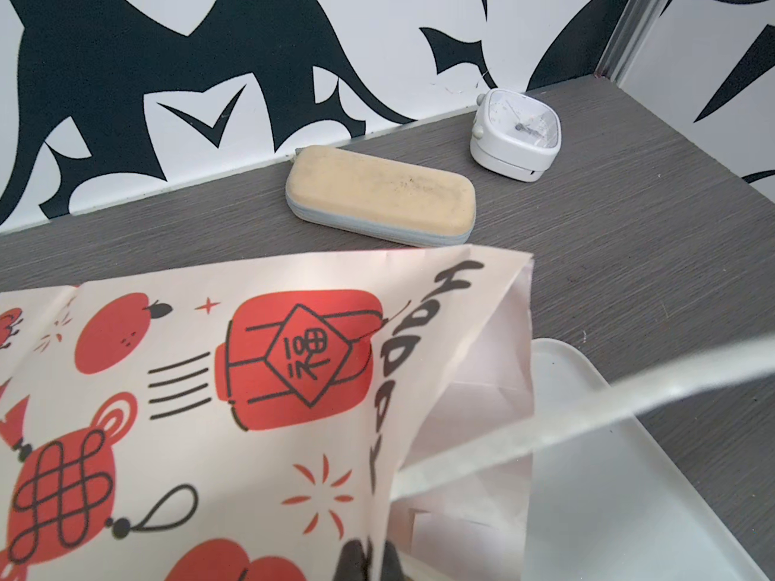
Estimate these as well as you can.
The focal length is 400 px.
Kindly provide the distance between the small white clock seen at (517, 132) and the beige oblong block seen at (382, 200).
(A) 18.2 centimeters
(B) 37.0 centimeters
A
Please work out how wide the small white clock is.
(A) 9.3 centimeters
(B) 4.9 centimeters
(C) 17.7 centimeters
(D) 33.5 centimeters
A
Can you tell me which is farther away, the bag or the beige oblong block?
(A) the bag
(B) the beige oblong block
B
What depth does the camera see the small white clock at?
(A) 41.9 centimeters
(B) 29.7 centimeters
A
